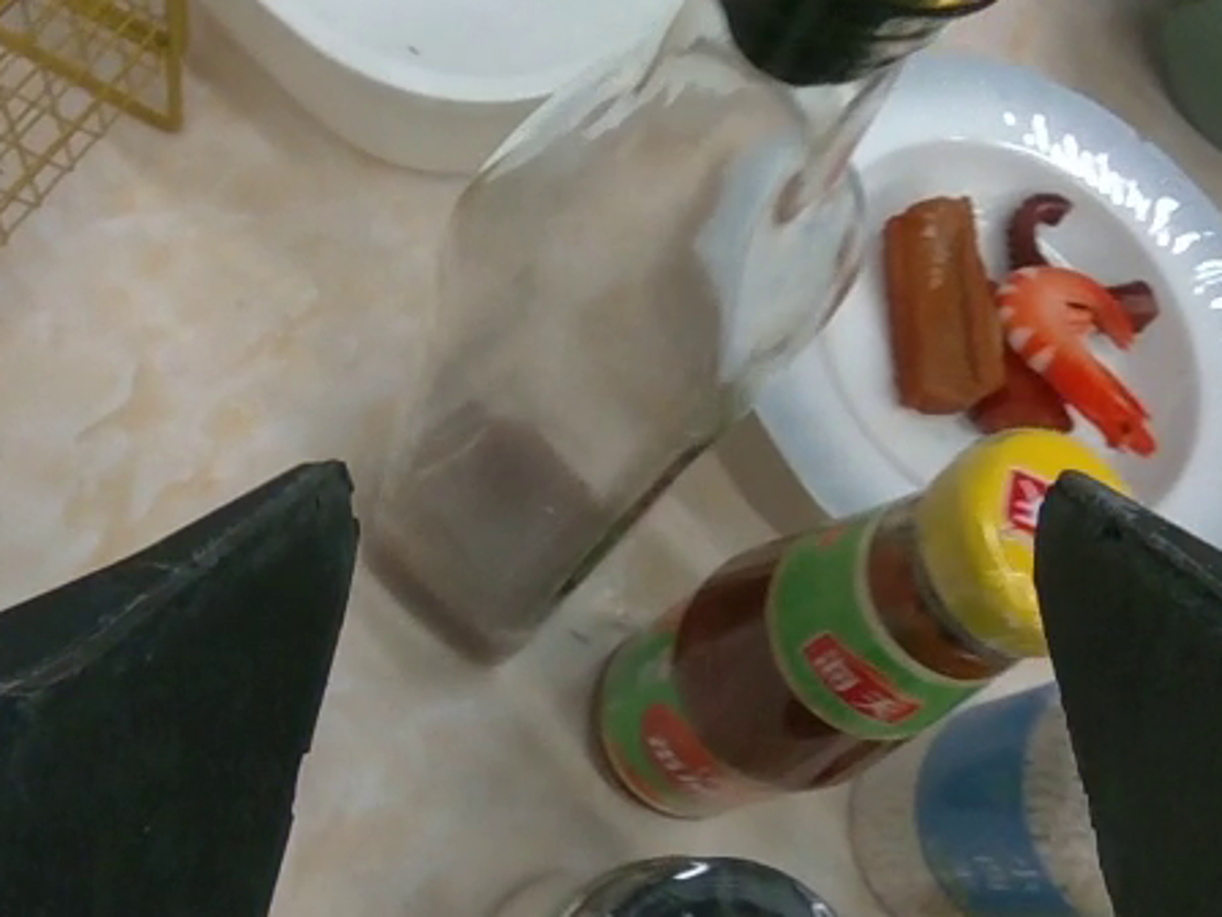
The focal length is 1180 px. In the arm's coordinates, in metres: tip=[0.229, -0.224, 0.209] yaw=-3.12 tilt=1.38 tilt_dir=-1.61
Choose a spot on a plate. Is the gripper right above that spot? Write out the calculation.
Plate: pixel (988, 132)
Spot straight below the gripper: (472, 759)
Gap right in the picture ≈ 0.162 m
Gap up in the picture ≈ 0.219 m
Picture right, in the arm's axes = (cos(yaw), sin(yaw)) = (cos(-3.12), sin(-3.12)) = (-1.000, -0.022)
Picture up, in the arm's axes = (-sin(yaw), cos(yaw)) = (0.022, -1.000)
Move = gap right · picture right + gap up · picture up = 0.162 · (-1.000, -0.022) + 0.219 · (0.022, -1.000) = (-0.157, -0.223) m
Target = tip + move = (0.229, -0.224) + (-0.157, -0.223) = (0.072, -0.447) m
Length of the move = √((-0.157)² + (-0.223)²) = 0.273 m
Lined up (within 0.02 m)? 0.273 ≥ 0.02, so no
